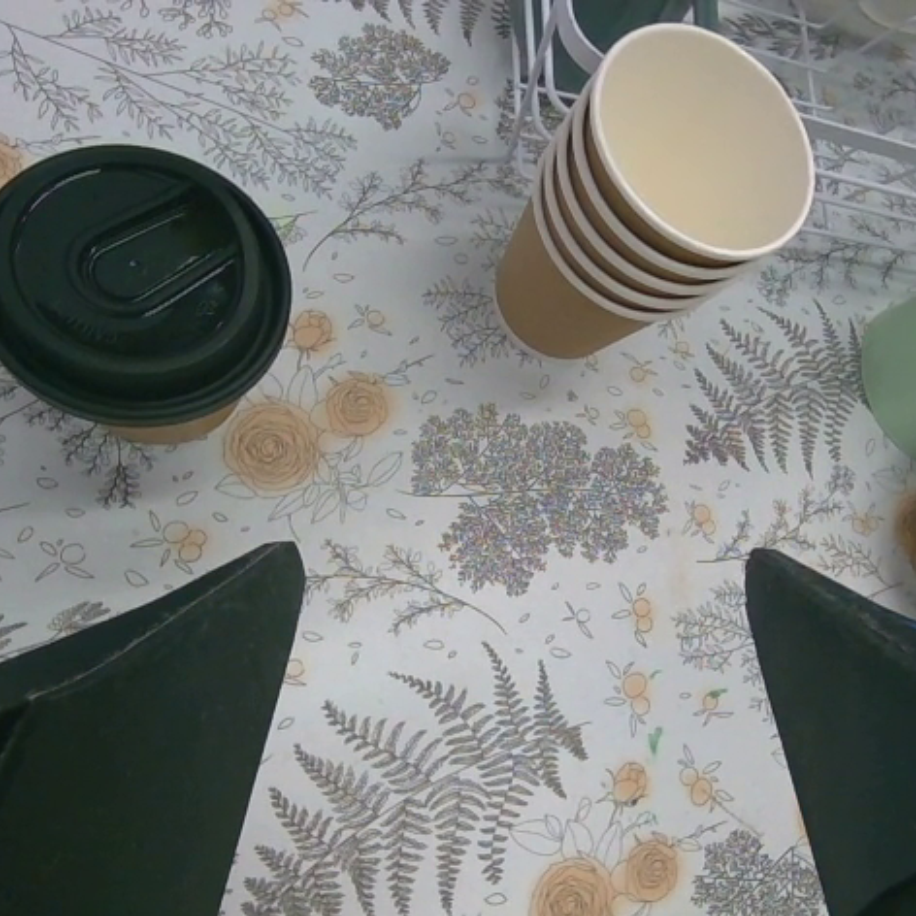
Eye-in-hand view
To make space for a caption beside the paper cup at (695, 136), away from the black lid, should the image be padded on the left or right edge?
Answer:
right
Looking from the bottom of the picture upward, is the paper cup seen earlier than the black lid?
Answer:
no
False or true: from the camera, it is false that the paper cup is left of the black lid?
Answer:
true
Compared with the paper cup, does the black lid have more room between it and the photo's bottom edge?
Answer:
no
